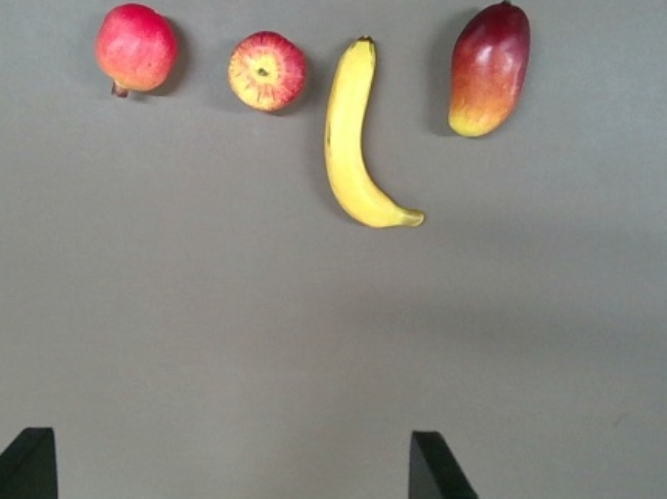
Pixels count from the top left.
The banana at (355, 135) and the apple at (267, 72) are 10.6 centimeters apart.
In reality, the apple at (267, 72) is 7.2 centimeters wide.
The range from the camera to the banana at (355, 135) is 58.1 centimeters.
